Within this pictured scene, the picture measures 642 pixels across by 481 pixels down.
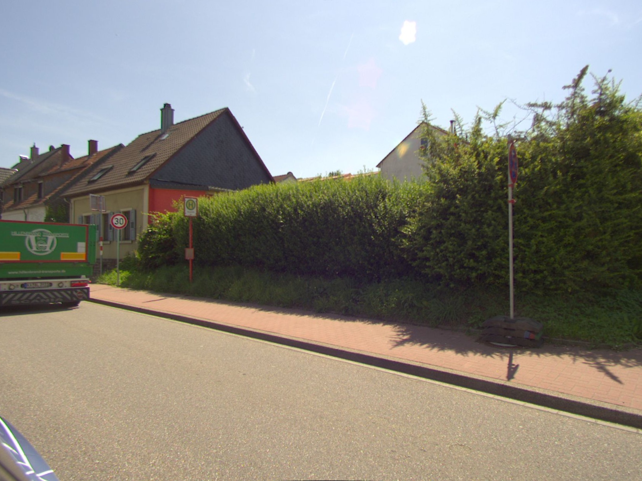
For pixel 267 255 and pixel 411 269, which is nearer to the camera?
pixel 411 269

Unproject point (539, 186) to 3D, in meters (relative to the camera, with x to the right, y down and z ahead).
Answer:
(3.73, -0.90, 6.76)

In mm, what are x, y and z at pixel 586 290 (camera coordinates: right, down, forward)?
(4458, 817, 6621)

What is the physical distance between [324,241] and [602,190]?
5.66 m

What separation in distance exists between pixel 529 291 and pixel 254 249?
7.22 m

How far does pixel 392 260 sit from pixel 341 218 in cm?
161

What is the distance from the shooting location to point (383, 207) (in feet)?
29.2

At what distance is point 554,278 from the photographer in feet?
21.4

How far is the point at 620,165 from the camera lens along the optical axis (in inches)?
261

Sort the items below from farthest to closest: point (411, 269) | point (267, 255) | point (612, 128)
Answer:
point (267, 255), point (411, 269), point (612, 128)

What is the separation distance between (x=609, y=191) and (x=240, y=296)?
27.3 feet

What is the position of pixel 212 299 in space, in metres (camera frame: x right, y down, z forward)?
(-3.06, 1.61, 11.32)

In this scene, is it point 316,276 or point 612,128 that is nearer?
point 612,128

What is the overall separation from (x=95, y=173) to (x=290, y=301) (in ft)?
75.3

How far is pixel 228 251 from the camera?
12.3m

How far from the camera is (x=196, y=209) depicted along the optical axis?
12925 mm

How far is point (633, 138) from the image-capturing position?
6873mm

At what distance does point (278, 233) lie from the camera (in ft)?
36.0

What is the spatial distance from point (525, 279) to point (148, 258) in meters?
14.0

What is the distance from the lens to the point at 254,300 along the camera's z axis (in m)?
10.2

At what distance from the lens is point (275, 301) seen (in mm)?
9738

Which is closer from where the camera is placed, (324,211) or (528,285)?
(528,285)

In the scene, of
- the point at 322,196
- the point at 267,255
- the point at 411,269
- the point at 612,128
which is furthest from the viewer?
the point at 267,255
